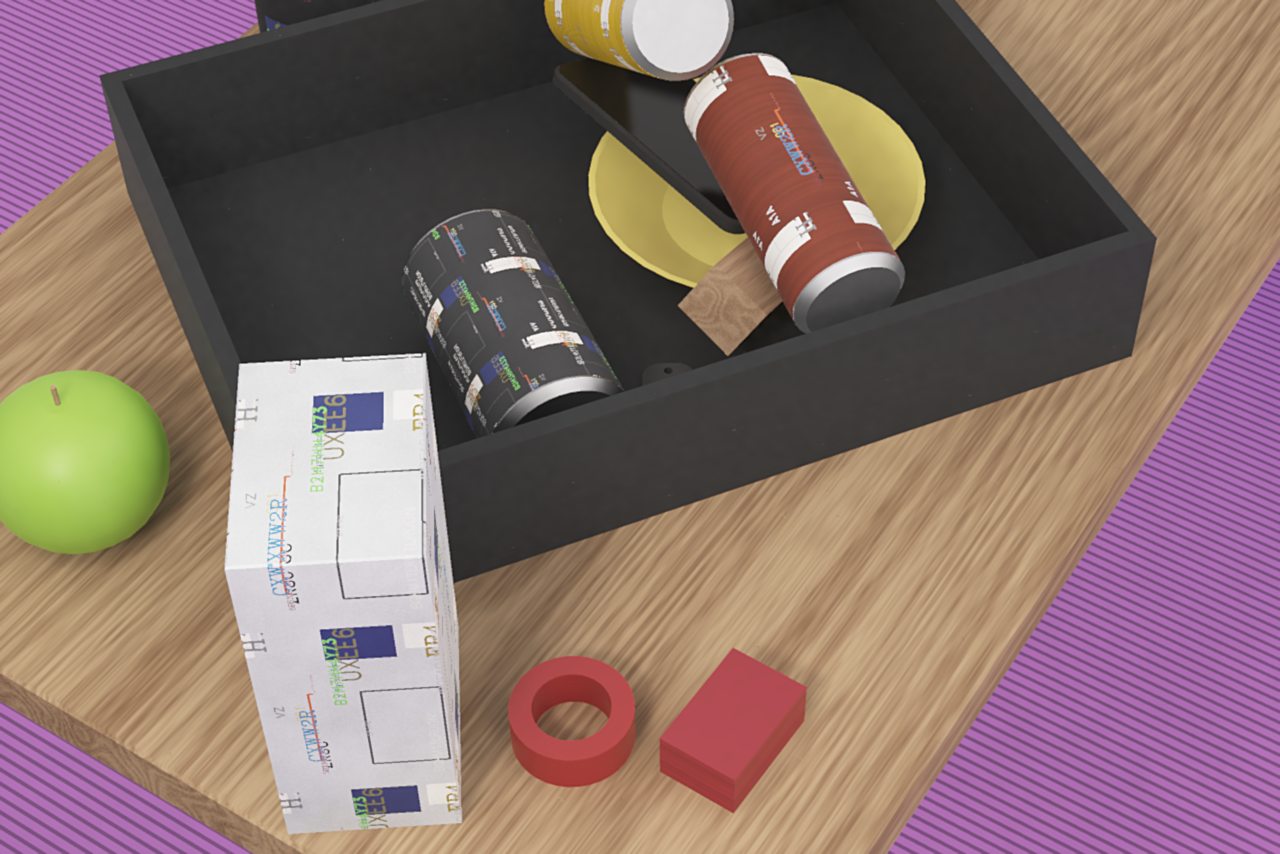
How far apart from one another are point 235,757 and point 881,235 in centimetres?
35.1

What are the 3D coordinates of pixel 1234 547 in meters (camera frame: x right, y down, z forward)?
(0.567, 0.115, 2.152)

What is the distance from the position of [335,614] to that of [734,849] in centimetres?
19.7

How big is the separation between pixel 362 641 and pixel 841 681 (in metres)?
0.227

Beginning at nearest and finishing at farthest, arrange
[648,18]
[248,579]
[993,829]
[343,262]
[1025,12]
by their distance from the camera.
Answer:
[248,579]
[648,18]
[343,262]
[1025,12]
[993,829]

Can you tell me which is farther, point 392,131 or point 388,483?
point 392,131

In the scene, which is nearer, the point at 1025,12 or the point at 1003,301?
the point at 1003,301

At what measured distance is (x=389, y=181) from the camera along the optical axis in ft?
3.713

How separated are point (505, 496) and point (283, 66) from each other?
0.292 meters

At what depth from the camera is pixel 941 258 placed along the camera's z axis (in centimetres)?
108.9

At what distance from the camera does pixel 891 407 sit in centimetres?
100.1

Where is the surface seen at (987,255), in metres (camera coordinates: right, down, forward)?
(0.168, -0.083, 1.090)

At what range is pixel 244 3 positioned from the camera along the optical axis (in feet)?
8.987

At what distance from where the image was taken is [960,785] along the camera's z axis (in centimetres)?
197.7

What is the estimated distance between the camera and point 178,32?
270.3cm

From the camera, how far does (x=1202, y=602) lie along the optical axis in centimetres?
210.9

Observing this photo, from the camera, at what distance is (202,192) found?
1.128 metres
